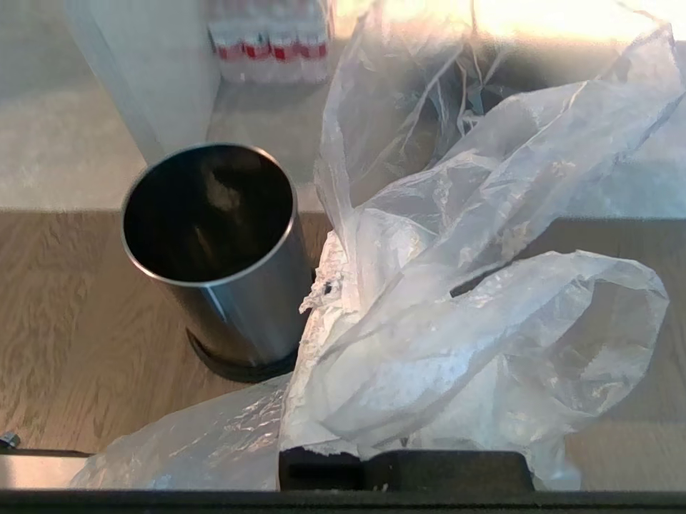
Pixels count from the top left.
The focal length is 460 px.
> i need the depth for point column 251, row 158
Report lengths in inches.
Point column 251, row 158 sits 21.9 inches from the camera.
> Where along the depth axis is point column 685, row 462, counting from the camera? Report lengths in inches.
The picture puts point column 685, row 462 at a depth of 25.6 inches.
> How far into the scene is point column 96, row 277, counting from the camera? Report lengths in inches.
Point column 96, row 277 appears at a camera distance of 31.6 inches.
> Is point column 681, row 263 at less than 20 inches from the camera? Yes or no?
no
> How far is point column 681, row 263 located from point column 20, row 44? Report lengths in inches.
The vector from point column 681, row 263 to point column 20, row 44 has a length of 61.2 inches.
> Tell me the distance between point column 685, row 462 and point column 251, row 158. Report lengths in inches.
The distance separating point column 685, row 462 and point column 251, row 158 is roughly 28.7 inches.
